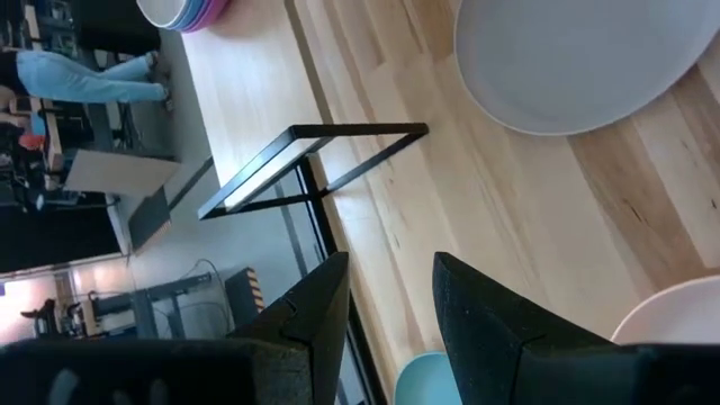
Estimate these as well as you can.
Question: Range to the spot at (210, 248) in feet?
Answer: 10 ft

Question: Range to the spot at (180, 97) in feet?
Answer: 10 ft

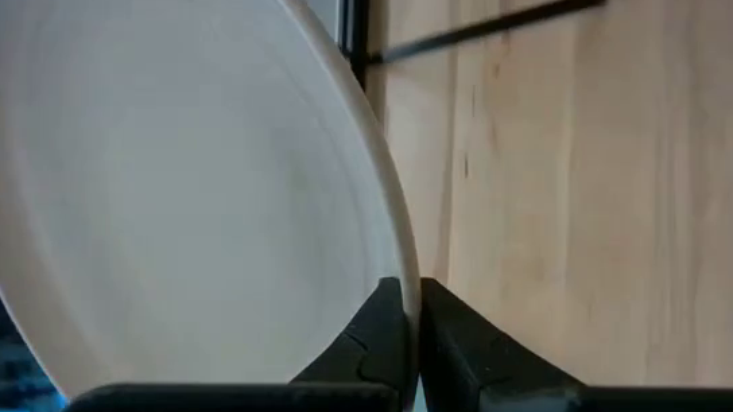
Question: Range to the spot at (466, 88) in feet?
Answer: 1 ft

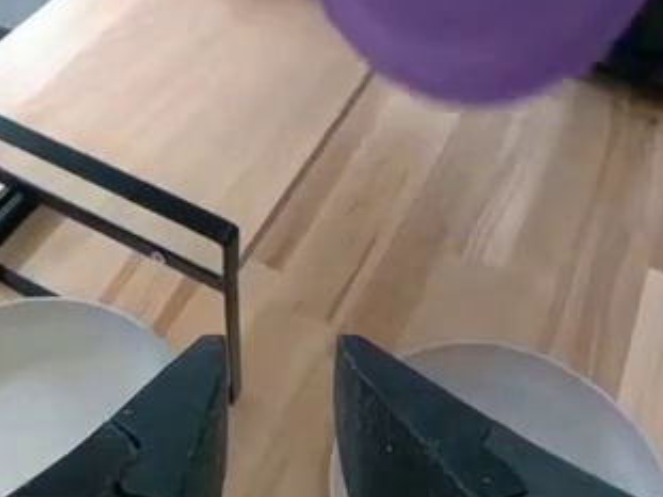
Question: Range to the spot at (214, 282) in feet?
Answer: 1 ft

